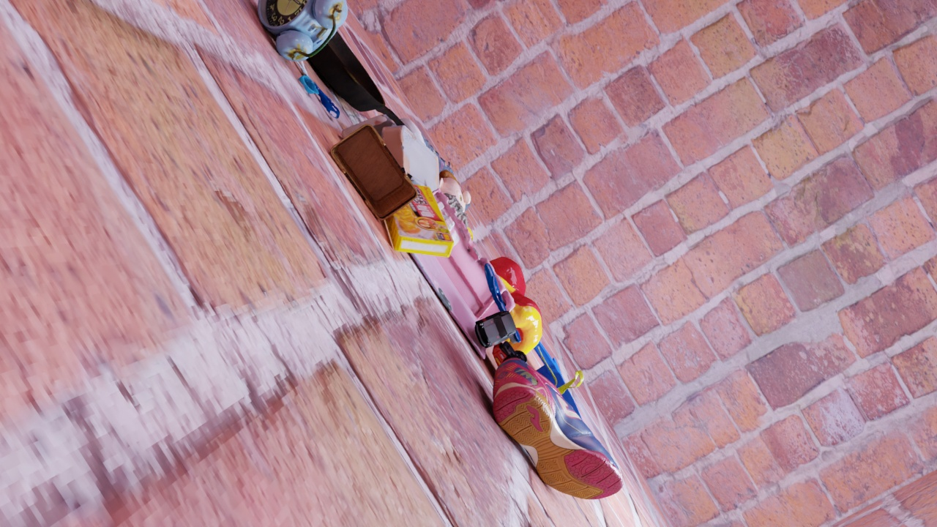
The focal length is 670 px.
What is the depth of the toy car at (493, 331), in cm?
97.6
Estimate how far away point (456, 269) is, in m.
0.983
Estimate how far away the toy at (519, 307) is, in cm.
126.0
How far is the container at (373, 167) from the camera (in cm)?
86.2
